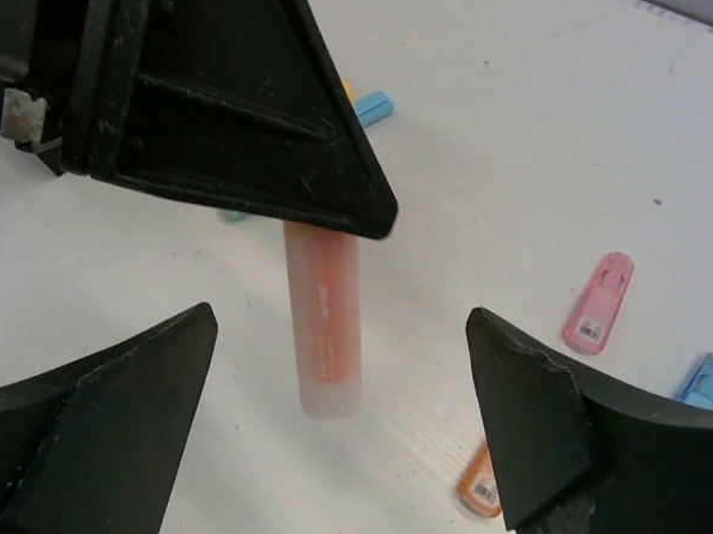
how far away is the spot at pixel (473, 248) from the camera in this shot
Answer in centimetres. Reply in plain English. 36.8 cm from the camera.
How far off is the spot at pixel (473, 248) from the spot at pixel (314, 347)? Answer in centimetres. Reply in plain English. Straight line: 24.0 cm.
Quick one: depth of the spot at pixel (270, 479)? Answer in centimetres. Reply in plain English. About 30.0 cm from the camera.
